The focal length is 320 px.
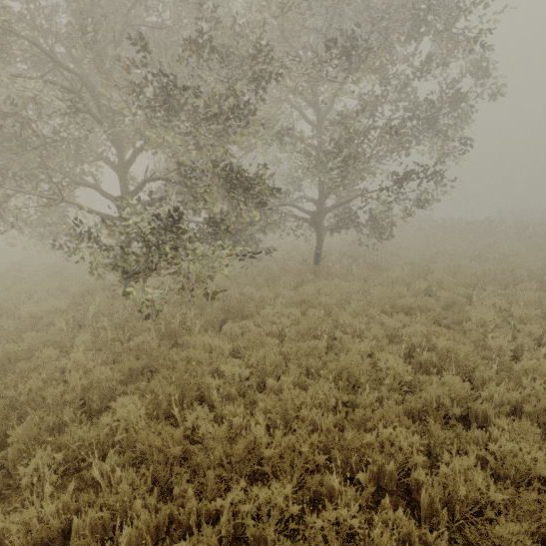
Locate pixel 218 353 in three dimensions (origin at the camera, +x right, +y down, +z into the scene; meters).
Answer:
(-1.11, 1.62, 6.37)

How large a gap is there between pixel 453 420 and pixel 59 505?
4.86 meters

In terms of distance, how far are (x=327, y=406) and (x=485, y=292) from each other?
8.05 metres

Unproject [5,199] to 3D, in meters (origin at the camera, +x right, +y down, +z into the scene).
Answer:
(-6.71, -1.85, 7.75)

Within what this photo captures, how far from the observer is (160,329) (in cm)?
754

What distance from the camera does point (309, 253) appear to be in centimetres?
1677

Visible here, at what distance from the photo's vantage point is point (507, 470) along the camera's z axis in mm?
3712

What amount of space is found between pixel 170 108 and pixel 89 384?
5109mm

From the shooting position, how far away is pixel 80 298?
9.17 meters

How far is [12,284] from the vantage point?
11.9m

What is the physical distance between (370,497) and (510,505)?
1309 mm

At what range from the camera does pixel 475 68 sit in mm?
11249

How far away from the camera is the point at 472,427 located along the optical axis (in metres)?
4.37

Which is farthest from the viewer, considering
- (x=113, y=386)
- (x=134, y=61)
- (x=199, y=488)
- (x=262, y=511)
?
(x=134, y=61)

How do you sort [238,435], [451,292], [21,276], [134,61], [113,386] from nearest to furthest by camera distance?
[238,435] → [113,386] → [134,61] → [451,292] → [21,276]

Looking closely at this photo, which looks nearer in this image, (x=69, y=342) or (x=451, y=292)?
(x=69, y=342)

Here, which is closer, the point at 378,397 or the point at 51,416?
the point at 51,416

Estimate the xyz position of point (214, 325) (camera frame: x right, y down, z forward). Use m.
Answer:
(-1.55, 1.38, 8.28)

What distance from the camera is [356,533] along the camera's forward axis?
2.98 meters

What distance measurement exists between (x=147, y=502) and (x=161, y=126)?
6972 millimetres

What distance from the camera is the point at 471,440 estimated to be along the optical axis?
418cm

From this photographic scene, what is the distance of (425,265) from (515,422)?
977 centimetres
